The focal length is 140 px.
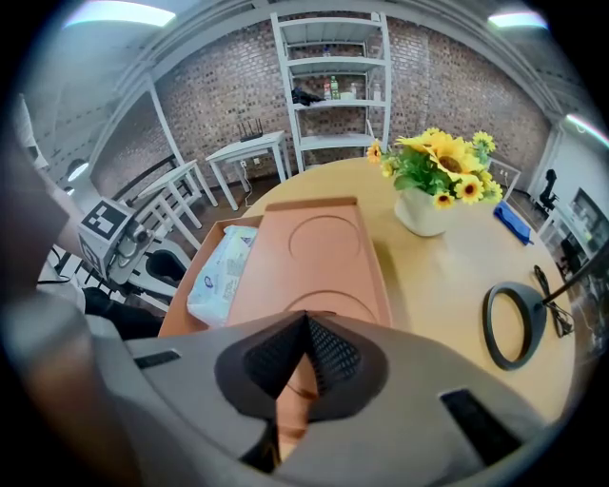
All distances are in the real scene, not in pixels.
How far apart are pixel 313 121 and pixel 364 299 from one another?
225.1 cm

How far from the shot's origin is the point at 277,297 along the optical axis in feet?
0.39

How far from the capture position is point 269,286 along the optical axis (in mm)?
127

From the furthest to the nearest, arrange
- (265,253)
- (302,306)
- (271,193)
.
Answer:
(271,193)
(265,253)
(302,306)

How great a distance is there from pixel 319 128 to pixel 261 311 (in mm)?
2265

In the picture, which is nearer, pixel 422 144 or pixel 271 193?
pixel 422 144

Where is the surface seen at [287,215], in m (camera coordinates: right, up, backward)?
(-0.023, 0.035, -0.191)

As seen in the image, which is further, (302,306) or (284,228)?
(284,228)

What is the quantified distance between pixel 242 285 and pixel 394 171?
0.887ft

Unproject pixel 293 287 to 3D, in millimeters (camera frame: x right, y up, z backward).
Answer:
(-10, -41, -123)

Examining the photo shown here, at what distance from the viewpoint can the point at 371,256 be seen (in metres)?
0.13

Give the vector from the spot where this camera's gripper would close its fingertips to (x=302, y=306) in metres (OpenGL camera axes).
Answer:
(0.004, -0.001, -0.005)

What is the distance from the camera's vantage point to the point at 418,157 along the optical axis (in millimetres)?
165

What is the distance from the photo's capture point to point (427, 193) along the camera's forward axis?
7.25 inches

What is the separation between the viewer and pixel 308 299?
11.5 cm

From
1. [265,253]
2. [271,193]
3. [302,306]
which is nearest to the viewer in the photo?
[302,306]

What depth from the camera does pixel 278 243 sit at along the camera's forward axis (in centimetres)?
16.2

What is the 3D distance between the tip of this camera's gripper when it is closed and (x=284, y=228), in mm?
99

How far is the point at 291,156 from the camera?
202.3 cm

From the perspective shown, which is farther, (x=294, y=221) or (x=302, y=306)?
(x=294, y=221)

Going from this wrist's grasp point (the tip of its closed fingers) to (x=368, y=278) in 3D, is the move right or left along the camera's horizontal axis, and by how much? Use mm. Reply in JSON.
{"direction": "right", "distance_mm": 63}

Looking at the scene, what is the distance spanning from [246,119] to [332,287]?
249.9cm

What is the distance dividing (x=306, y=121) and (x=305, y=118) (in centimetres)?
4.1

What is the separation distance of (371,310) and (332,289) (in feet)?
0.12

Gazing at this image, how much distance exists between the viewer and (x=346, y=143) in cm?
132.7

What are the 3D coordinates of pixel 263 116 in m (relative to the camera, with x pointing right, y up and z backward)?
(-0.592, 1.757, -1.600)
